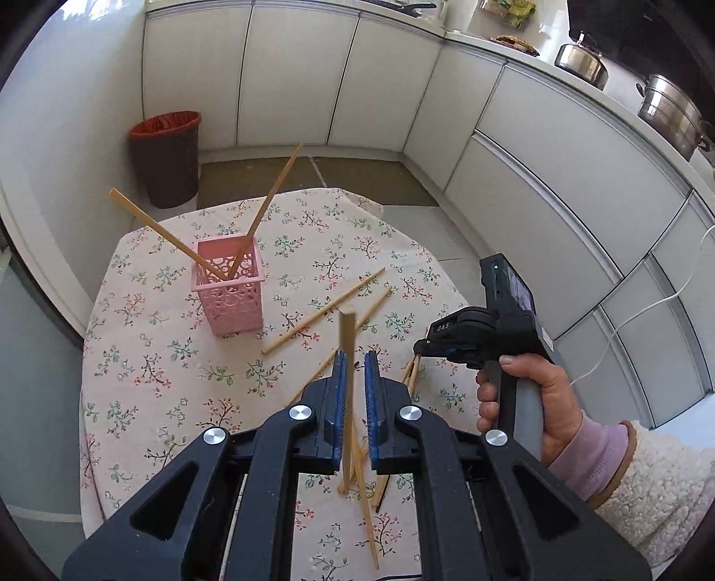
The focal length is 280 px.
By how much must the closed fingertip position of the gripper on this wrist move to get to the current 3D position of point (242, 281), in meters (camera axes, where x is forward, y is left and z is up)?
(0.126, 0.114, 0.046)

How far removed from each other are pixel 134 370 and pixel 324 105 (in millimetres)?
1131

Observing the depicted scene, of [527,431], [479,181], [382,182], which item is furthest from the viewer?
[382,182]

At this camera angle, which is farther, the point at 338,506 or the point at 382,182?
the point at 382,182

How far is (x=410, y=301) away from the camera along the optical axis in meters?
0.429

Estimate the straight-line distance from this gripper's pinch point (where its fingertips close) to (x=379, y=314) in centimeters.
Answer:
27.1

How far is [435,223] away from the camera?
1.081 m

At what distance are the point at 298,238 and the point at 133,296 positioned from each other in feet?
0.948

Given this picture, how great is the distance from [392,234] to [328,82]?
0.827 meters

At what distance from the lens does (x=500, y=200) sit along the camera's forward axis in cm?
82.6

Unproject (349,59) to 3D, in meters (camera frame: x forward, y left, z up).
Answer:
(0.796, 0.032, 0.919)

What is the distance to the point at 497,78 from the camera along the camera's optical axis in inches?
25.91

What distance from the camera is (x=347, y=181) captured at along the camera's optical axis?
1.110 m

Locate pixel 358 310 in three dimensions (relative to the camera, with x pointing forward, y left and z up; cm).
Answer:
(39.4, -0.1, -2.6)

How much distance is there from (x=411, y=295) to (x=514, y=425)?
0.941ft

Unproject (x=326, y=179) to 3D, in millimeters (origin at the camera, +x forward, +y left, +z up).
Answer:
(1080, 131, 471)

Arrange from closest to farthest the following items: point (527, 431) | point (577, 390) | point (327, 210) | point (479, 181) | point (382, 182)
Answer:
point (527, 431)
point (327, 210)
point (577, 390)
point (479, 181)
point (382, 182)

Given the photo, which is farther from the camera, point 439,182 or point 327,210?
point 439,182

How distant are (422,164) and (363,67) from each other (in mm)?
528

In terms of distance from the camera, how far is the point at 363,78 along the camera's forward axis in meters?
0.887

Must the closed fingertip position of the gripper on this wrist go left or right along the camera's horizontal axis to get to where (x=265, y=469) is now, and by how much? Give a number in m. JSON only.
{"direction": "left", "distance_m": 0.021}

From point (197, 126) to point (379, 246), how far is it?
0.732m

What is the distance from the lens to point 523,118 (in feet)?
2.081

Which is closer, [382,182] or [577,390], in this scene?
[577,390]

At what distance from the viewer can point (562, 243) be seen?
0.634m

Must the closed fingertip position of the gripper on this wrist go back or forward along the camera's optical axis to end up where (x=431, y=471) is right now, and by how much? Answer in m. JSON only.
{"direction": "back", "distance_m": 0.077}

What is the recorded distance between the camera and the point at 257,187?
3.085ft
